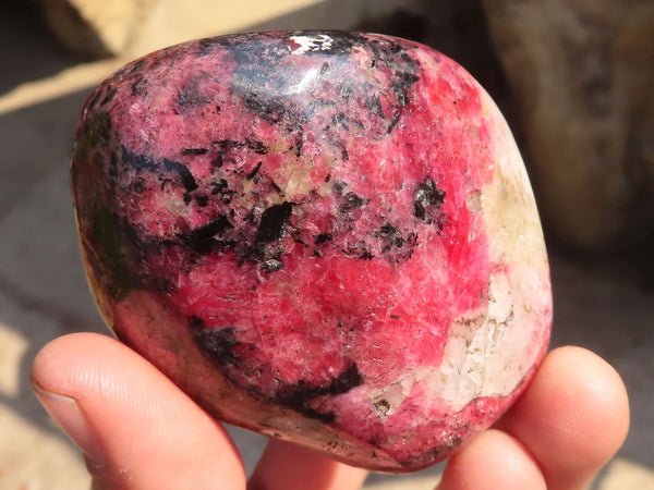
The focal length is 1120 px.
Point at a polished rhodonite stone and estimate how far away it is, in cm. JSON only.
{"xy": [316, 237], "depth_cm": 14.6}
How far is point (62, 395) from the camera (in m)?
0.146
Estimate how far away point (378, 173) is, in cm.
14.8
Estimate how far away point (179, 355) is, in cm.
15.2
